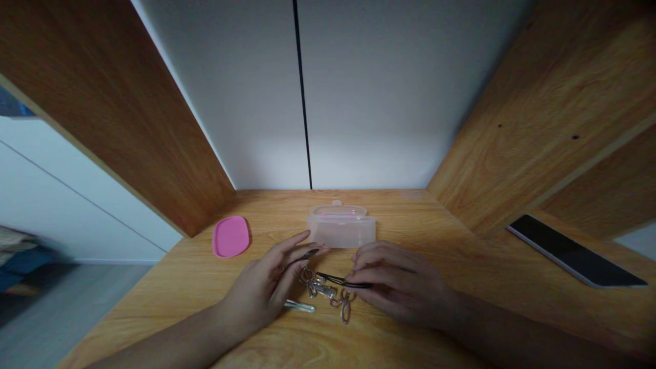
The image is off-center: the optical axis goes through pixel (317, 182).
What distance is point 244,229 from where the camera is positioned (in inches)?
13.16

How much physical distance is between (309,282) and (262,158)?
37.4 cm

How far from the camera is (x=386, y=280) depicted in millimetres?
162

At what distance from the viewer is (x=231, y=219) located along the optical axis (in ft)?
1.18

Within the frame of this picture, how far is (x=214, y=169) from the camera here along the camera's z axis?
15.44 inches

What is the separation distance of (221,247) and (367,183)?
0.40 meters

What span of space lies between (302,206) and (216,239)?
0.648ft

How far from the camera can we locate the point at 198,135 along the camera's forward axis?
0.34 m

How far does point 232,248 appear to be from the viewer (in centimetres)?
29.8

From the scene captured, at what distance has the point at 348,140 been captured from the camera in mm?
403

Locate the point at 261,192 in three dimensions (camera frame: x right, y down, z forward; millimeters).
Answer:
(-167, 39, 478)

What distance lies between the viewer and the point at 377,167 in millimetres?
438

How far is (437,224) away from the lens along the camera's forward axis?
343 mm

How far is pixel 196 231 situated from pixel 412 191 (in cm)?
54.5

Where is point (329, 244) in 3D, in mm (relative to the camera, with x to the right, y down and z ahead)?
(23, 156, 302)

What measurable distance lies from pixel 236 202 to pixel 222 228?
4.36 inches

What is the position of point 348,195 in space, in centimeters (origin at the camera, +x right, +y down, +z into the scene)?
(8.7, 4.8, 44.5)

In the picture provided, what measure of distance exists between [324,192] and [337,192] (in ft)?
0.12
